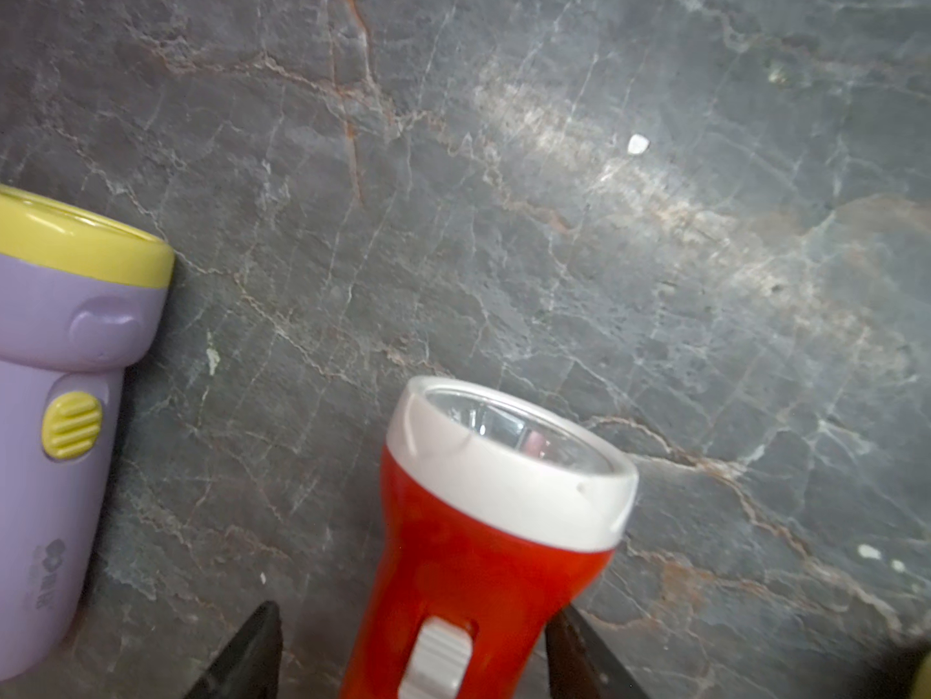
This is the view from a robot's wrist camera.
Hand cam up/down from the gripper's centerline for the red flashlight - up
the red flashlight lateral offset from the gripper axis - right by 0.6 inches
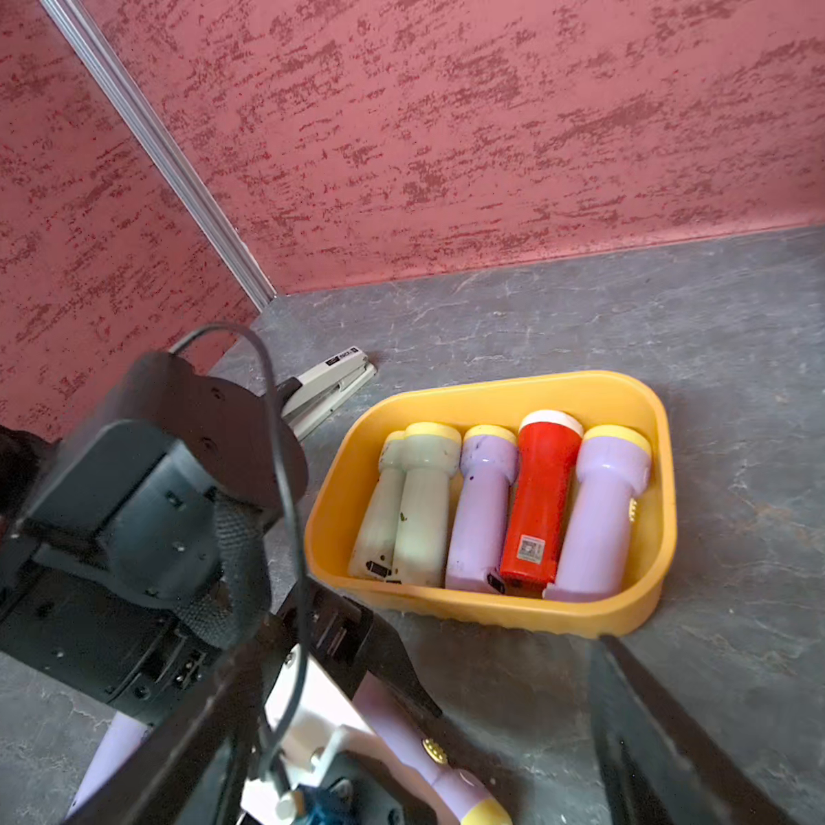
the shallow orange-yellow plastic tray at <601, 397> lateral offset from the gripper axis - right by 5.1 inches
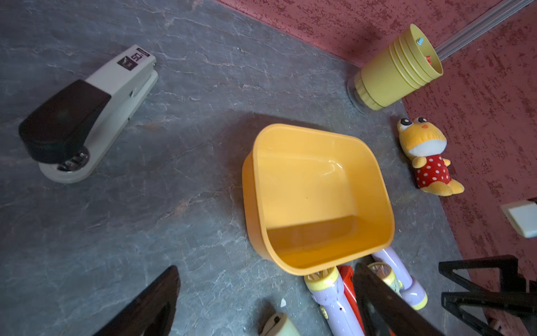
the stapler at <70, 132> lateral offset from the gripper axis - left by 5.8 inches
